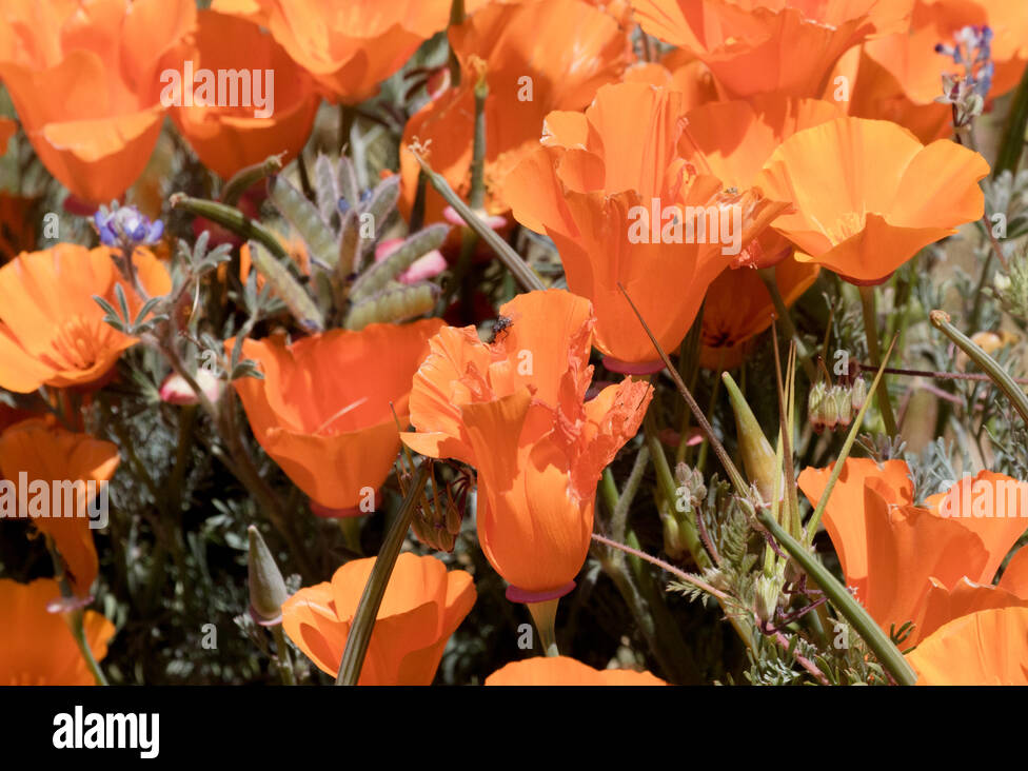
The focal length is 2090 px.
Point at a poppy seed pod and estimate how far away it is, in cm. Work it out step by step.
Position in the image: (263, 581)
Opposite edges: (255, 525), (270, 625)
Apparent size = √((270 − 255)² + (625 − 525)²) = 101 px
Real size ≈ 1.8 cm
Distance from the camera = focal length × real size / apparent size = 2090 × 1.8 / 101 = 37.2 cm
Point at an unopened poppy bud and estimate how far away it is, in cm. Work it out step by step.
Position in the image: (752, 443)
Opposite edges: (729, 374), (771, 501)
Apparent size = √((771 − 729)² + (501 − 374)²) = 134 px
Real size ≈ 2.4 cm
Distance from the camera = focal length × real size / apparent size = 2090 × 2.4 / 134 = 37.4 cm
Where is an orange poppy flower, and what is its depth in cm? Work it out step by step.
Position in the image: (528, 433)
Opposite edges: (514, 299), (547, 597)
Apparent size = √((547 − 514)² + (597 − 299)²) = 300 px
Real size ≈ 5.1 cm
Distance from the camera = focal length × real size / apparent size = 2090 × 5.1 / 300 = 35.5 cm
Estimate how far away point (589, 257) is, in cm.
37.2
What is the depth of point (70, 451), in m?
0.413
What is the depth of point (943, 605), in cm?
36.2
